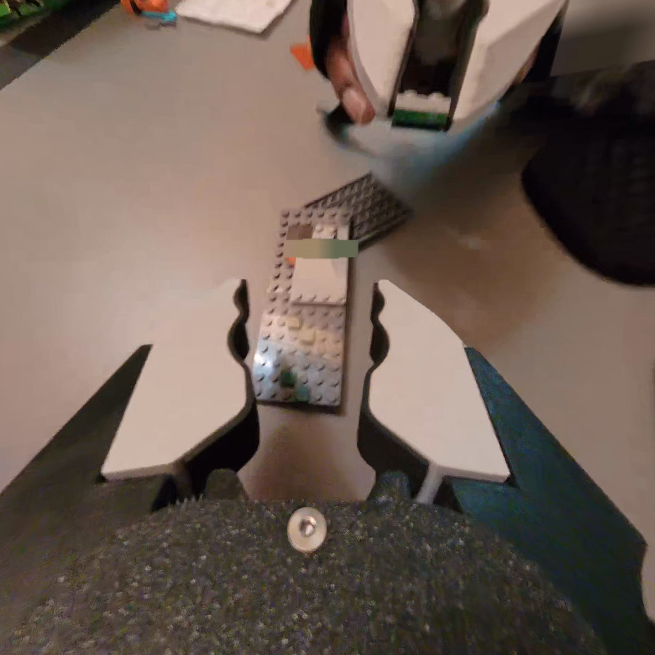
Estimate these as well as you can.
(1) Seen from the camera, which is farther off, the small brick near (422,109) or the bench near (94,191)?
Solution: Ranking the small brick near (422,109) and the bench near (94,191) by depth, the farther comes out as the bench.
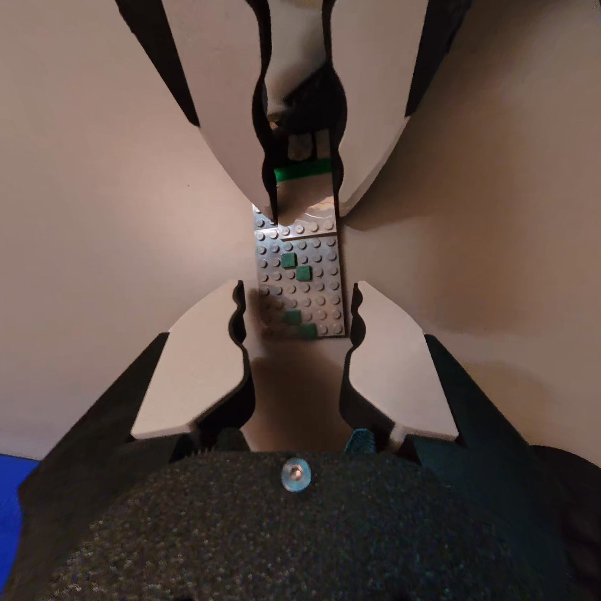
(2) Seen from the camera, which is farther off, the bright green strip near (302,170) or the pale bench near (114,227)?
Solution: Ranking the bright green strip near (302,170) and the pale bench near (114,227) by depth, the farther comes out as the pale bench.
